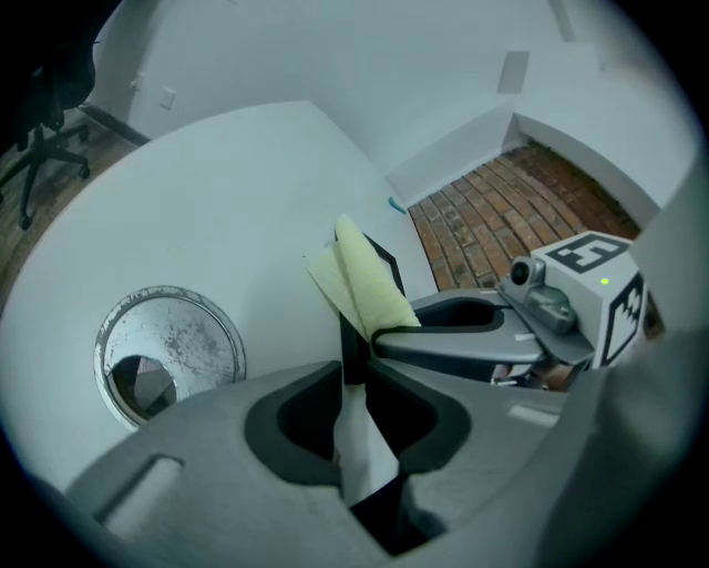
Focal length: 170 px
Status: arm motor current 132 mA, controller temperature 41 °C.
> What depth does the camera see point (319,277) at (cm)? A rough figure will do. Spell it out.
Twelve centimetres
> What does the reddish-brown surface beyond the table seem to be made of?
It seems to be made of bricks.
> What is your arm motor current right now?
132 mA
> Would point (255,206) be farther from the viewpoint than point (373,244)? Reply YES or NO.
NO
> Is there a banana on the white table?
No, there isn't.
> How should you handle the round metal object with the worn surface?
Grip it firmly by its rim and keep it level as you lift it.
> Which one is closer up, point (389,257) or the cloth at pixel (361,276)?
The cloth at pixel (361,276)
